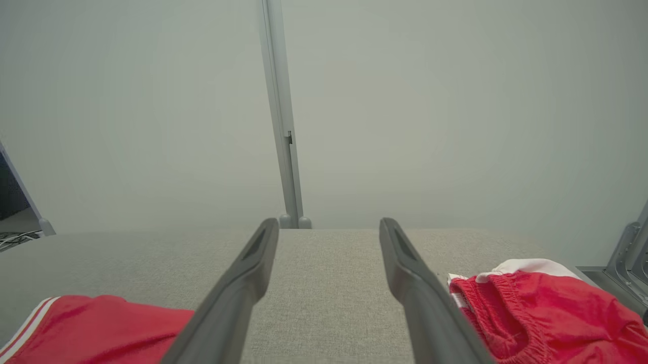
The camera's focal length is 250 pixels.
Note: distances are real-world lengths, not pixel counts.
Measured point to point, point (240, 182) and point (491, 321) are 0.713m apart.
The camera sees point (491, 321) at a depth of 0.228m.
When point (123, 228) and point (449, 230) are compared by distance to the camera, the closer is point (449, 230).
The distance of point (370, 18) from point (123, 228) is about 1.054m.
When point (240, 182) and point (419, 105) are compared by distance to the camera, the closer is point (419, 105).
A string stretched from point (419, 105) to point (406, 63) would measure 0.102m.
